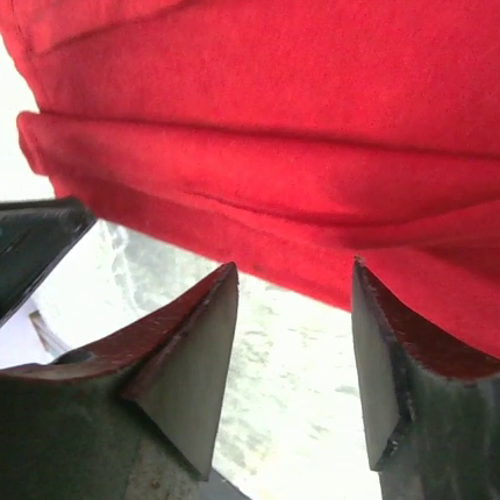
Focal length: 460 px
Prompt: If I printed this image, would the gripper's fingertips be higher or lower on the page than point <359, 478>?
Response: In the image, the gripper's fingertips appear higher than point <359, 478>.

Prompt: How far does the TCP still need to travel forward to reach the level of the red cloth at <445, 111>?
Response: About 27 millimeters along the axis.

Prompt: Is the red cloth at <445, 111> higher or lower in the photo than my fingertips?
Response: In the photo, the red cloth at <445, 111> appears higher than the fingertips.

